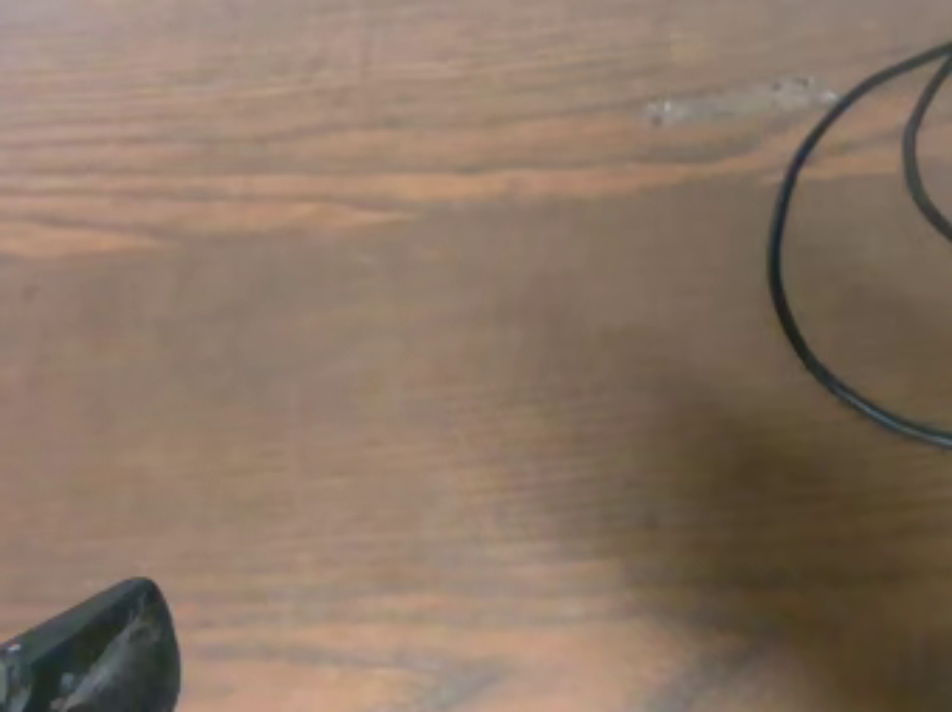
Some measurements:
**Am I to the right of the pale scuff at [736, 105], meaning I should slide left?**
Nope

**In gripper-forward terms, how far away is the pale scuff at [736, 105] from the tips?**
0.330 m

